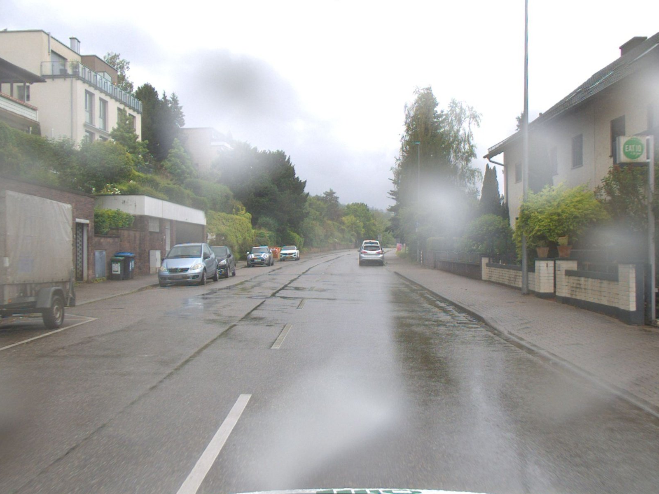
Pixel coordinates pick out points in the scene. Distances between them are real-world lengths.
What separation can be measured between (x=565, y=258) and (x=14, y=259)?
1216cm

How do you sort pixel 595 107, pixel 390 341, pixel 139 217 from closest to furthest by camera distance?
1. pixel 390 341
2. pixel 595 107
3. pixel 139 217

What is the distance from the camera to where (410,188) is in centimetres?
6219

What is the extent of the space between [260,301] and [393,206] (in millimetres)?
50225

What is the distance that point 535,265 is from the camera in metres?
19.6

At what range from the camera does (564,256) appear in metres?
16.4

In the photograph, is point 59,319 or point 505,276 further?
point 505,276

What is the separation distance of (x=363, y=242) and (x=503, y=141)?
779 inches

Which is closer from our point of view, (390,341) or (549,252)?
(390,341)

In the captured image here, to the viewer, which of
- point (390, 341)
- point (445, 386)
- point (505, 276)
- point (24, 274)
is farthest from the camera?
point (505, 276)

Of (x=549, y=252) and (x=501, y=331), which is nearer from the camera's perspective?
(x=501, y=331)

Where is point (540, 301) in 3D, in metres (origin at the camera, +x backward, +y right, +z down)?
(-16.50, 5.25, 1.31)

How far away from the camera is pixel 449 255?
3493 cm

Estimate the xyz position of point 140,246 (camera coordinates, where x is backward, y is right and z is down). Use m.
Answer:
(-31.87, -9.03, -0.03)

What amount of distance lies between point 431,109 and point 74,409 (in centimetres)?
5870

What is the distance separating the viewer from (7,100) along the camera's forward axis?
40.2m

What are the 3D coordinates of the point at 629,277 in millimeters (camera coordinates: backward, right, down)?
(-12555, 5673, 554)

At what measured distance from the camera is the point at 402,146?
62.9m

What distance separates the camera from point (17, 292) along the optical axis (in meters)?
11.5

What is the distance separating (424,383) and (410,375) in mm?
512

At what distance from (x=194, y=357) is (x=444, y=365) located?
328cm

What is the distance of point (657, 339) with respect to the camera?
10.4m

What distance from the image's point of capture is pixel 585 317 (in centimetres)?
1332
